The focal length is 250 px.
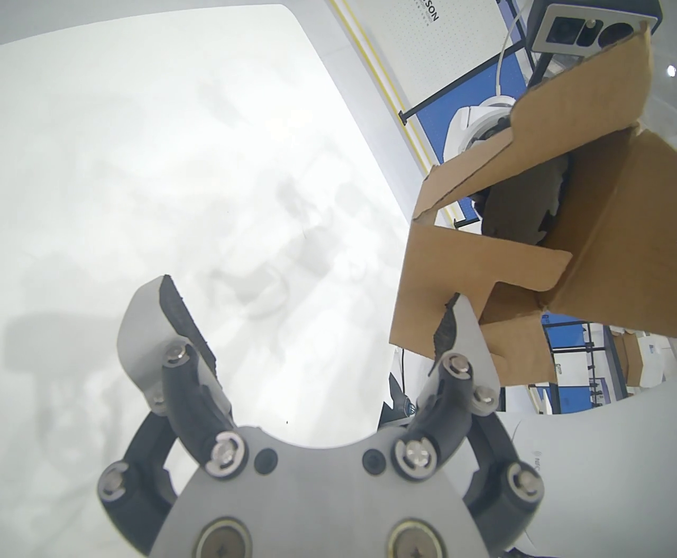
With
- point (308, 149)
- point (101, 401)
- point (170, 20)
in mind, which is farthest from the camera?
point (308, 149)

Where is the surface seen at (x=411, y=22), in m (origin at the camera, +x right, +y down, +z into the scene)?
(0.769, -2.283, 2.052)

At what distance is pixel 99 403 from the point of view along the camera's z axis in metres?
0.17

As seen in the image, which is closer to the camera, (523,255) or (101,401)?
(523,255)

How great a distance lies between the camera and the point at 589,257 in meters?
0.09

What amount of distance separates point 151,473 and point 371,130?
95.86 inches

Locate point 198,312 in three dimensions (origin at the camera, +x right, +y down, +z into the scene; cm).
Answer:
(-11.5, 2.6, 23.2)

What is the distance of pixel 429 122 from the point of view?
259.3cm

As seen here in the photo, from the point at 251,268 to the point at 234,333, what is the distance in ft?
0.25

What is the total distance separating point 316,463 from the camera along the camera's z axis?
2.17 inches

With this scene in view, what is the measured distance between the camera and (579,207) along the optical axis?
9.5 cm

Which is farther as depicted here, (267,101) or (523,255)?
(267,101)

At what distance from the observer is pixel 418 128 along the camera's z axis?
268.6cm

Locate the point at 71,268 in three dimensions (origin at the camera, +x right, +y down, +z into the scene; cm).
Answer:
(-18.0, -1.1, 17.0)

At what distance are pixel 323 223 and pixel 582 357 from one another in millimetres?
4730

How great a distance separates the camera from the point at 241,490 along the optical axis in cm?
5.0

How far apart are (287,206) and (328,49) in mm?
2235

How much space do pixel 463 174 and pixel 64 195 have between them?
25.9cm

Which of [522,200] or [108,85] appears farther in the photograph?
[108,85]

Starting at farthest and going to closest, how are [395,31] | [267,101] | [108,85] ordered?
[395,31]
[267,101]
[108,85]

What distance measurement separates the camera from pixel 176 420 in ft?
0.22

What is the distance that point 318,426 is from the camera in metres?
0.32
